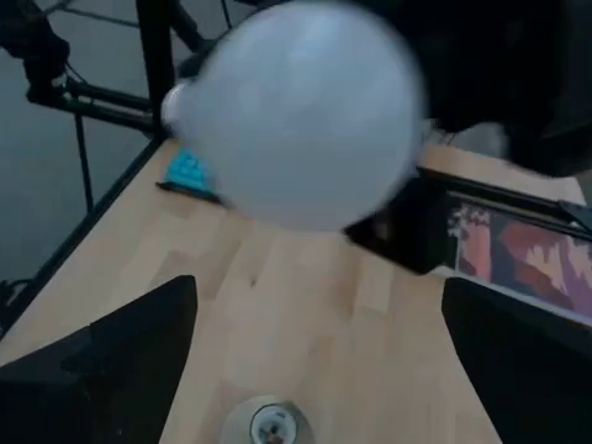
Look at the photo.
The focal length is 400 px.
* **larger camera distance the spot at (307,41) or the spot at (207,376):** The spot at (207,376).
* **the spot at (327,96) camera distance:** 3.6 in.
* **the spot at (3,252) distance from lens:** 55.6 in.
* **more distant: the spot at (176,36) or the spot at (527,407):** The spot at (176,36).
* **the spot at (17,188) distance to camera:** 64.2 in.
